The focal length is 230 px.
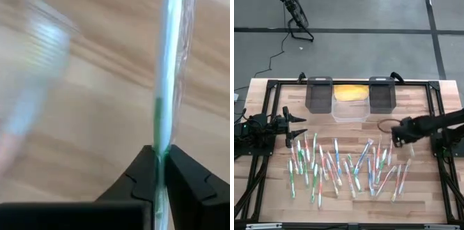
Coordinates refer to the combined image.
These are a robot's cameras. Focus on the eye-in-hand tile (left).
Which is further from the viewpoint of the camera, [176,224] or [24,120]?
[24,120]

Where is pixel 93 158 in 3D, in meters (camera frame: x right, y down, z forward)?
(-0.014, 0.029, 0.152)

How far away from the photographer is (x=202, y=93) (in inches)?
5.69

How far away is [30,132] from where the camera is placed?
0.150 meters

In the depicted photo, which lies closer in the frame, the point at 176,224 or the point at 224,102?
the point at 176,224

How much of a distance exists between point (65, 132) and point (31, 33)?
0.064 metres

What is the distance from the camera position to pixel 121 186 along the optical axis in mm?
65

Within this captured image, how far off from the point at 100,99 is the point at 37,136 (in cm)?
4.7

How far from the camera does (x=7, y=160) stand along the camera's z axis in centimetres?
15.2

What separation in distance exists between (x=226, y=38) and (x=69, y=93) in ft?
0.351

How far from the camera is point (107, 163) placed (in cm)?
15.2

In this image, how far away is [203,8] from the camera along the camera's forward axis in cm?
13.6

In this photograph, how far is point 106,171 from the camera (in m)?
0.153

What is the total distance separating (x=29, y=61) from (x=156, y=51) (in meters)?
0.078

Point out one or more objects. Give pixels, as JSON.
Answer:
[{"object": "wrapped green-and-white toothbrush", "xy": [168, 72]}]

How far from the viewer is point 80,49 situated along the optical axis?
14.1 cm

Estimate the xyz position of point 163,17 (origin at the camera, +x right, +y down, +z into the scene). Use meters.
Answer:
(0.030, -0.061, 0.138)
